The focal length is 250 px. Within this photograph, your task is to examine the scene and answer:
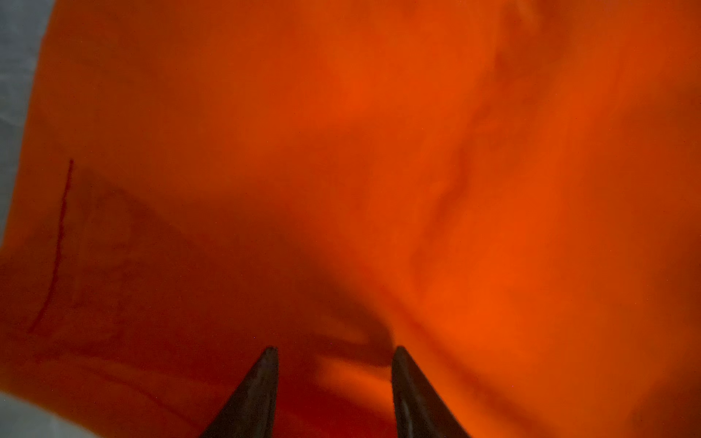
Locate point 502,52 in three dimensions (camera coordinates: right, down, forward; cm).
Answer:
(6.9, -6.6, 10.1)

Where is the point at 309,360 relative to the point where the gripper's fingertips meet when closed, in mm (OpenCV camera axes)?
(-11, 5, 11)

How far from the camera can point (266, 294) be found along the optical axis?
104 millimetres

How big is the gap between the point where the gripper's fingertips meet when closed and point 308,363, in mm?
17

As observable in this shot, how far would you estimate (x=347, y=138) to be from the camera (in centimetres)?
10.4

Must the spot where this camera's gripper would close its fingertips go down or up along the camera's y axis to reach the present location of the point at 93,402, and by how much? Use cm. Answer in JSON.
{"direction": "down", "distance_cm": 1.8}

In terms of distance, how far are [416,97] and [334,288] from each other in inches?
3.28

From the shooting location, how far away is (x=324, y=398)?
10.6 cm

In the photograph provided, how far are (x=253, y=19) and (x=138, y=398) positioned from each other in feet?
0.511

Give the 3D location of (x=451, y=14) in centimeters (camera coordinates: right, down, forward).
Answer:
(4.8, -8.0, 10.1)

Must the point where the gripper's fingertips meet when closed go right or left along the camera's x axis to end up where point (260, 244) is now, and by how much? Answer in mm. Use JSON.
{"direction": "left", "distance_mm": 31}

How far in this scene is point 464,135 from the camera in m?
0.101

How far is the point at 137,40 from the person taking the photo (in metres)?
0.104

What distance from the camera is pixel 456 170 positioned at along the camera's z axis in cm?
10.1

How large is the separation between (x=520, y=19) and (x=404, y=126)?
0.204 feet

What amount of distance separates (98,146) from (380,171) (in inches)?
4.75

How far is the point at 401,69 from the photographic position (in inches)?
4.01

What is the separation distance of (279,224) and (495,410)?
0.118 meters

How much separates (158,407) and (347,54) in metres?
0.158

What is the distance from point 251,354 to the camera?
10.3 centimetres

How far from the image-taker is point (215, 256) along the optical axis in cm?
10.3

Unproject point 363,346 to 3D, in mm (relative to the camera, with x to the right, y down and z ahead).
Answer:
(12, 50, 105)
